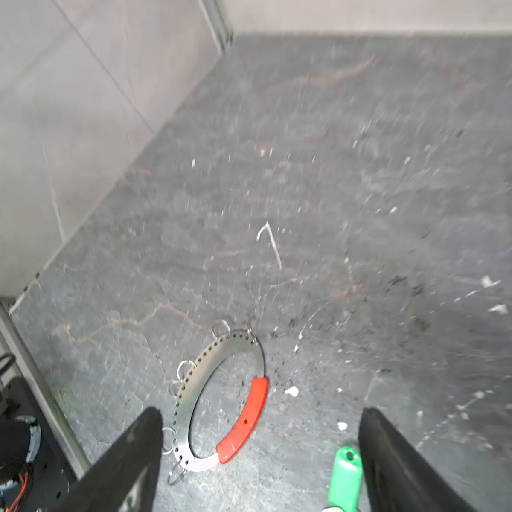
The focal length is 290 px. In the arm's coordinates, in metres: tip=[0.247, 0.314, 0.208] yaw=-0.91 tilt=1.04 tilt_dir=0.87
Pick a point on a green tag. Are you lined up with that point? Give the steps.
Green tag: pixel (346, 476)
Where the gripper would land if lowered vertically: (333, 432)
Error right in the image ≈ 0.007 m
Error up in the image ≈ -0.030 m
Image right, in the arm's axes = (cos(yaw), sin(yaw)) = (cos(-0.91), sin(-0.91)) = (0.614, -0.790)
Image up, in the arm's axes = (-sin(yaw), cos(yaw)) = (0.790, 0.614)
Move = error right * image right + error up * image up = 0.007 * (0.614, -0.790) + (-0.030) * (0.790, 0.614) = (-0.019, -0.024) m
Goal = tip + move = (0.247, 0.314) + (-0.019, -0.024) = (0.228, 0.290) m
Distance to move = sqrt((-0.019)^2 + (-0.024)^2) = 0.031 m
Lined up (within 0.02 m)? 0.031 >= 0.02, so no
